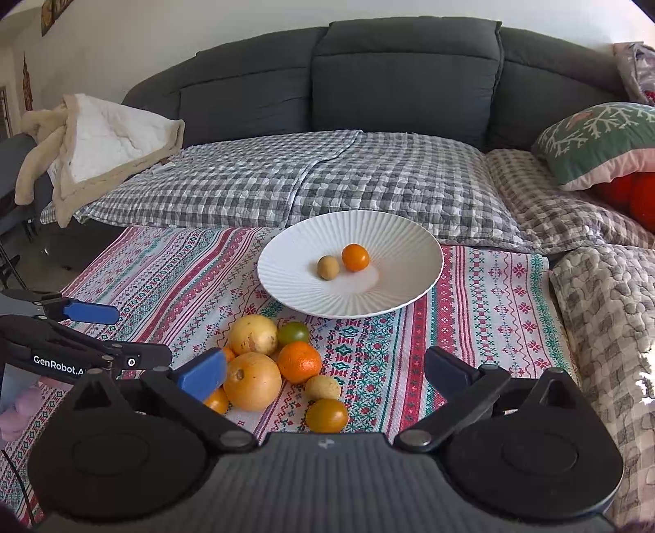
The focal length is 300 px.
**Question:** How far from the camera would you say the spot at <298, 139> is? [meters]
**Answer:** 0.798 meters or so.

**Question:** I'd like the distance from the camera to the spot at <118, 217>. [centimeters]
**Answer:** Around 62.9 centimeters.

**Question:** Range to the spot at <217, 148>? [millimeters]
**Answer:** Estimated at 915 millimeters.

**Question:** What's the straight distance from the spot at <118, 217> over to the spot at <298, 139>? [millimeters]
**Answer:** I'd say 531 millimeters.

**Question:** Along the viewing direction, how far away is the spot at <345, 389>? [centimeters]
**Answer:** Roughly 24.9 centimeters from the viewpoint.

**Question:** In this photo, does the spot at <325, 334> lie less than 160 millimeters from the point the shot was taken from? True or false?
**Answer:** False

